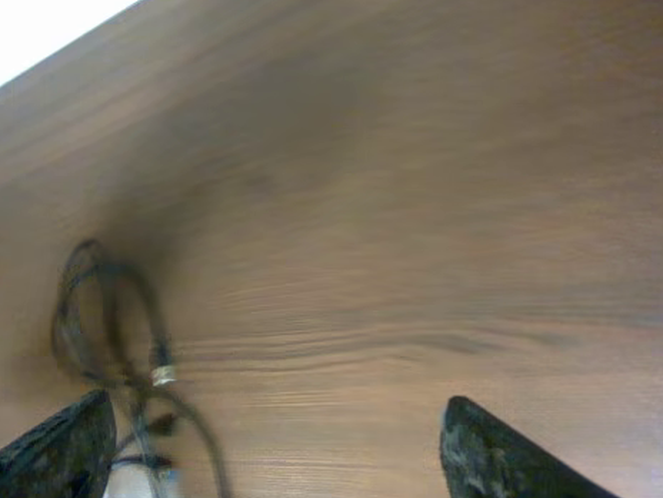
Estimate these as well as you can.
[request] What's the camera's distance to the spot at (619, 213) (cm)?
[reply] roughly 30.2 cm
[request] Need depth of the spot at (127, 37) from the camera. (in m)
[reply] roughly 0.505 m
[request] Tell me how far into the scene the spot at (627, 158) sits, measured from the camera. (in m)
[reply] roughly 0.304 m
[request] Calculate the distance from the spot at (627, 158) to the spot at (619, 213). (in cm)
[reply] roughly 3.5 cm
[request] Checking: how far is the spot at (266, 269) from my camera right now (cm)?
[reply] roughly 39.2 cm
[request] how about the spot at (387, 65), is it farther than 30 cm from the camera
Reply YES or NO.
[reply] YES
